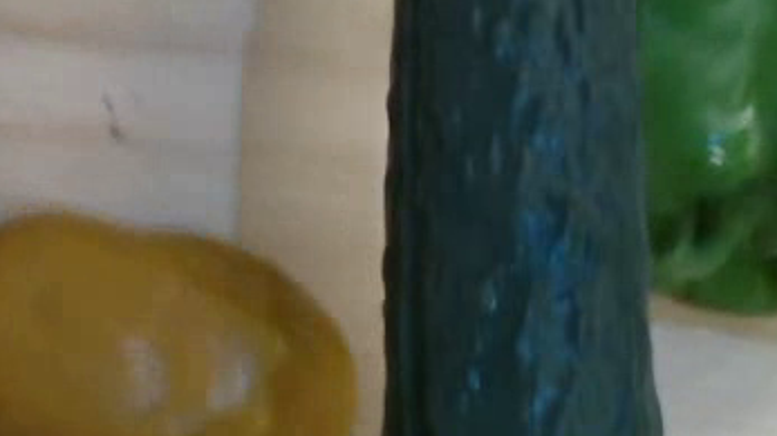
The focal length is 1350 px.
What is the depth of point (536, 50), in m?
0.16
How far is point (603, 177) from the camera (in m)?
0.16
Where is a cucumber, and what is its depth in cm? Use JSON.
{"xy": [525, 412], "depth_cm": 15.0}
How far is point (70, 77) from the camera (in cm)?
34.2
